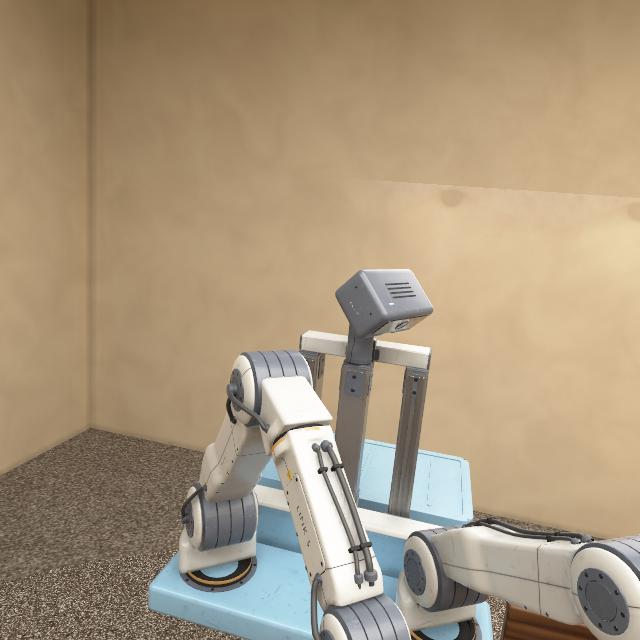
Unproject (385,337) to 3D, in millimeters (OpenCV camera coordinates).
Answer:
(419, 112, 3131)

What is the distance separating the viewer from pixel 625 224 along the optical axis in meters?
2.687

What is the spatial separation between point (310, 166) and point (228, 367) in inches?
58.00

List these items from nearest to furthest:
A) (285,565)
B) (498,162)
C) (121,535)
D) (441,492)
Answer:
(285,565)
(441,492)
(121,535)
(498,162)

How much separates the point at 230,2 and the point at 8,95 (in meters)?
1.422

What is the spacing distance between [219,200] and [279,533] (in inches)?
106.56

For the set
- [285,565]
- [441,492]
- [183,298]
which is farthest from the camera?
[183,298]

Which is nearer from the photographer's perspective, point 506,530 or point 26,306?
point 506,530

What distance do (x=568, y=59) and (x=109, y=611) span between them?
351.8cm

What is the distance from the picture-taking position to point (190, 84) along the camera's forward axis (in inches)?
125.56

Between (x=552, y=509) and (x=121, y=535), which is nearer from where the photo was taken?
(x=121, y=535)

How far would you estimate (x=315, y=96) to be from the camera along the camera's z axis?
9.840ft

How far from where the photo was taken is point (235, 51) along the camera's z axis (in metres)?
3.080

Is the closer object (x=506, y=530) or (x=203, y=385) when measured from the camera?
(x=506, y=530)

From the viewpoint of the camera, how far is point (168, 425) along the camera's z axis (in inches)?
144.10

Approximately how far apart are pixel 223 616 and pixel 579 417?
2.741 m

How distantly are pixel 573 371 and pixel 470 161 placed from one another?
1.368 meters

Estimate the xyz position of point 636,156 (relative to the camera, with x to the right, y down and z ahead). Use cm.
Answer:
(169.4, -87.5, 262.2)

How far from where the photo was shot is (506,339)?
294.4 cm

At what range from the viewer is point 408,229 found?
2986 millimetres

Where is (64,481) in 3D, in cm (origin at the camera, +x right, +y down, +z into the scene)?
(-160.4, 101.4, 307.7)

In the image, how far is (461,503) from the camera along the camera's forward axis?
1.085 meters

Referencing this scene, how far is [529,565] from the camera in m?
0.539
